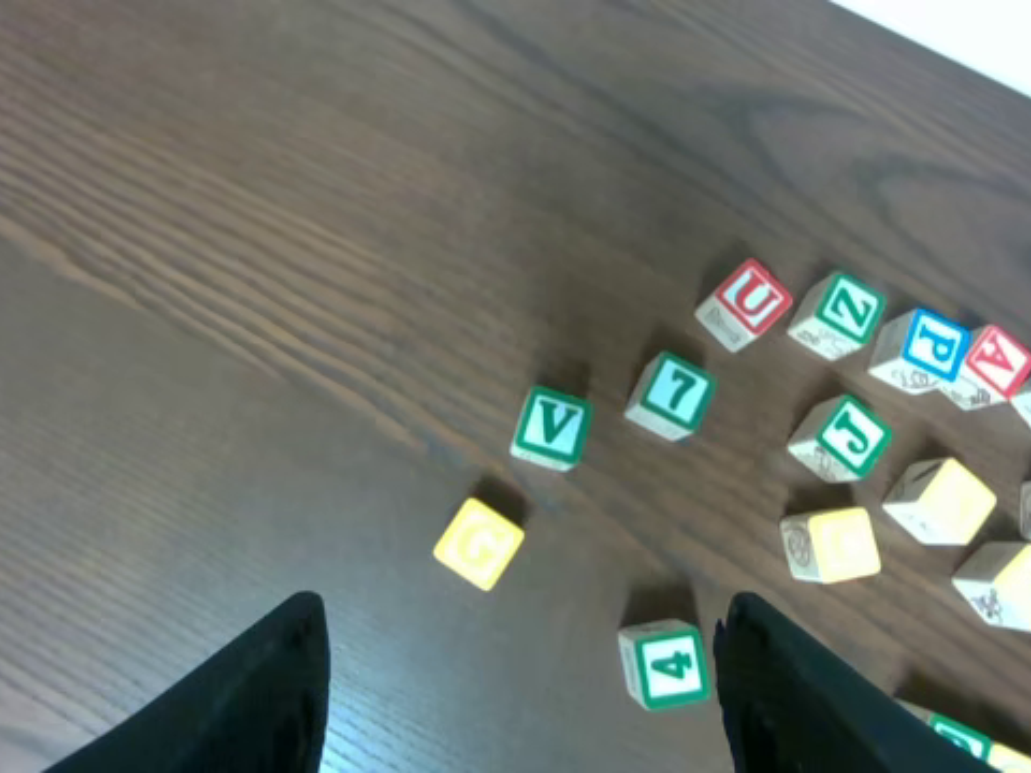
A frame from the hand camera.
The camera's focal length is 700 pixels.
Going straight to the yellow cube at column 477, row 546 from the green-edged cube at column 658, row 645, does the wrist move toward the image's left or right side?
left
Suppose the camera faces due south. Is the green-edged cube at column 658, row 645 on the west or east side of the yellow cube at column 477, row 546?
west
